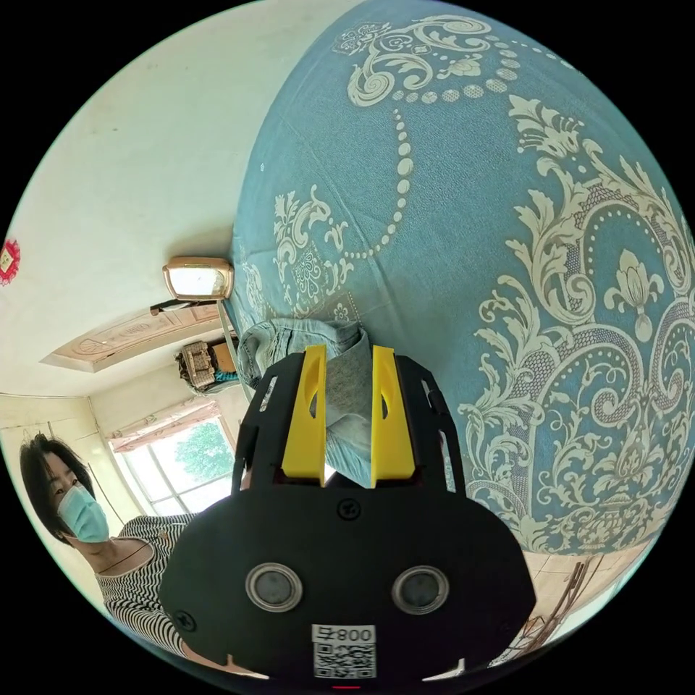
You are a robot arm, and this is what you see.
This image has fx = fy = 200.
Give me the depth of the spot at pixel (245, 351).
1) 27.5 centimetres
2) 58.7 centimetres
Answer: 2
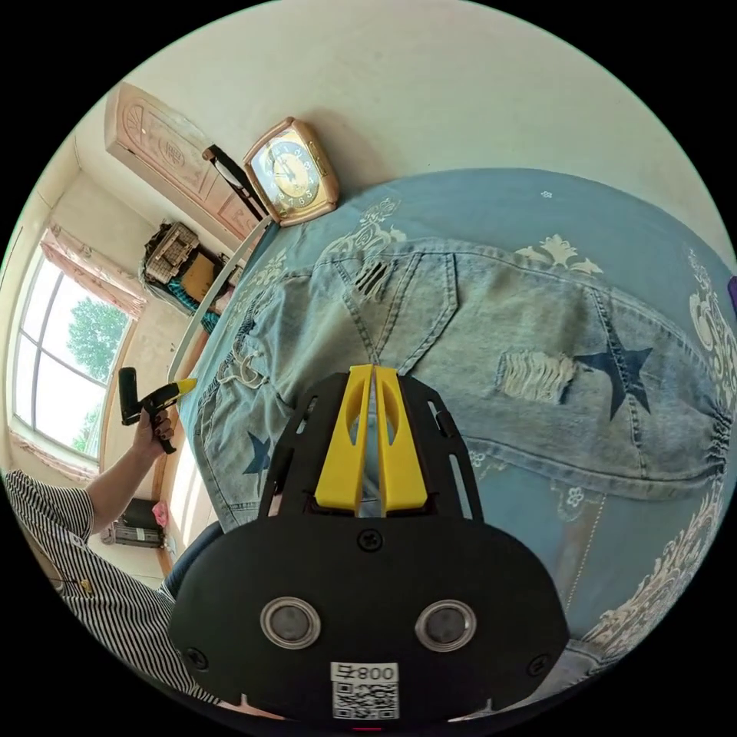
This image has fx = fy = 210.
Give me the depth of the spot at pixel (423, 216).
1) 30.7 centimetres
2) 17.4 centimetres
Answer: 1
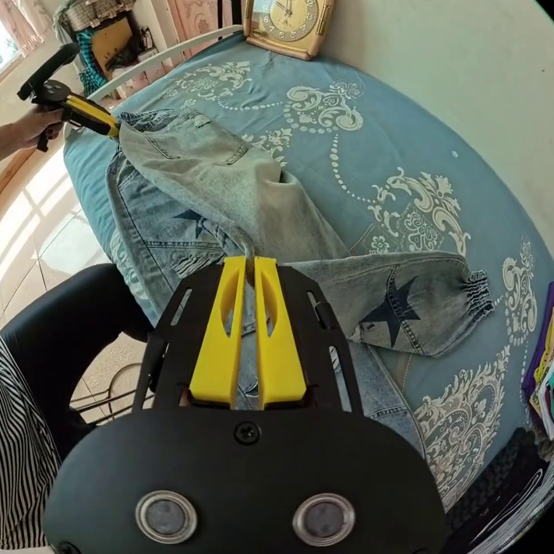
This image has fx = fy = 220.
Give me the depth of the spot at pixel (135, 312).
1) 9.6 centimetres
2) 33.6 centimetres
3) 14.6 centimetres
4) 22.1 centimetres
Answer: 2
